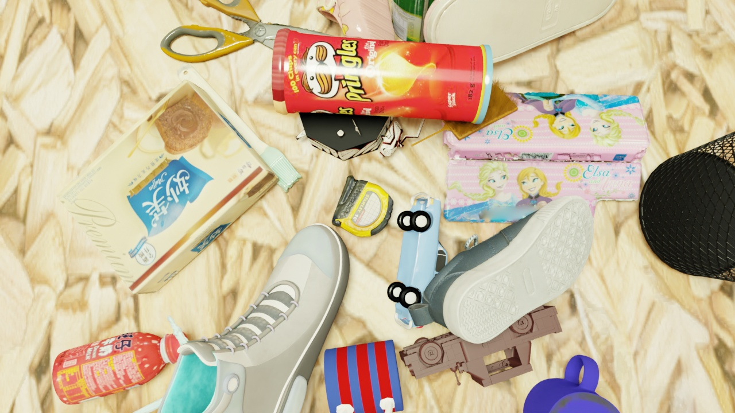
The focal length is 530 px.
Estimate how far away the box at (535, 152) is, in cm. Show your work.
Opposite edges: (444, 143), (649, 143)
True size across the view ≈ 23.7 cm
Apparent size = 649 - 444 = 205 px
Distance = focal length × true size / apparent size = 530 × 23.7 / 205 = 61.3 cm
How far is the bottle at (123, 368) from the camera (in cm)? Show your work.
Opposite edges: (52, 382), (179, 345)
True size across the view ≈ 15.0 cm
Apparent size = √((179 - 52)² + (382 - 345)²) = 132 px
Distance = focal length × true size / apparent size = 530 × 15.0 / 132 = 60.2 cm
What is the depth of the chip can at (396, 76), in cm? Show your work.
Opposite edges: (272, 69), (492, 82)
True size across the view ≈ 22.9 cm
Apparent size = √((492 - 272)² + (82 - 69)²) = 220 px
Distance = focal length × true size / apparent size = 530 × 22.9 / 220 = 55.2 cm
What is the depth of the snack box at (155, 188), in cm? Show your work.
Opposite edges: (102, 253), (238, 130)
True size across the view ≈ 21.6 cm
Apparent size = √((238 - 102)² + (253 - 130)²) = 183 px
Distance = focal length × true size / apparent size = 530 × 21.6 / 183 = 62.6 cm
